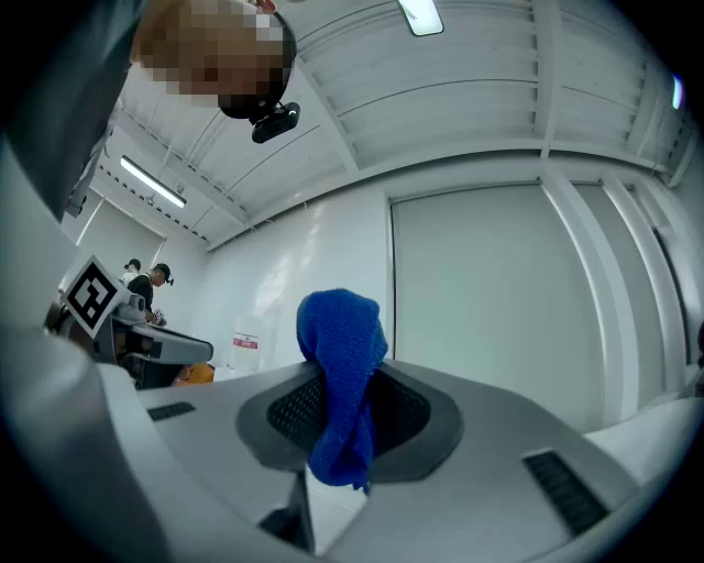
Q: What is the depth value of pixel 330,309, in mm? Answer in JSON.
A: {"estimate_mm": 91}
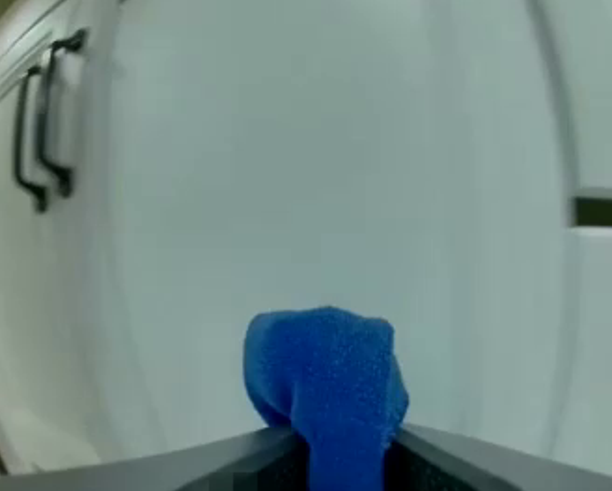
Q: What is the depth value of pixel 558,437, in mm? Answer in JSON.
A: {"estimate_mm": 92}
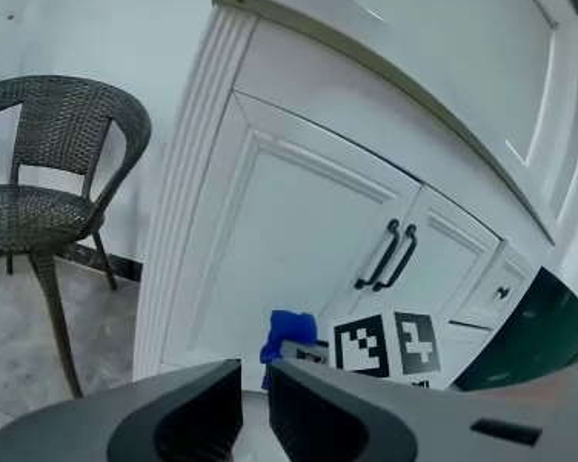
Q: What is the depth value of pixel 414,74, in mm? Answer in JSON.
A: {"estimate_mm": 239}
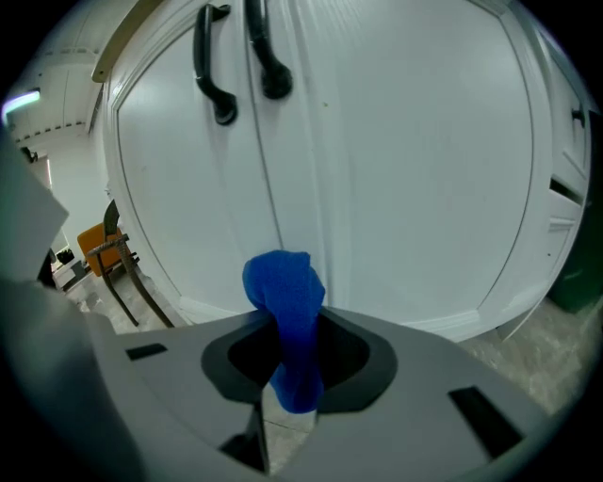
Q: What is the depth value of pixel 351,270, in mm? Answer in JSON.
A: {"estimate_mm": 112}
